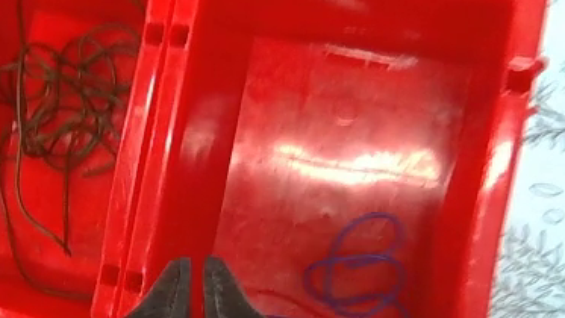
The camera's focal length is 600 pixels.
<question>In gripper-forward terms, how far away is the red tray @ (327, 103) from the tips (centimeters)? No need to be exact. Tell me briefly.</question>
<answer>The approach-axis offset between the TCP and the red tray @ (327, 103) is 12 cm.</answer>
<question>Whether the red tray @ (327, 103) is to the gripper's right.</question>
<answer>yes</answer>
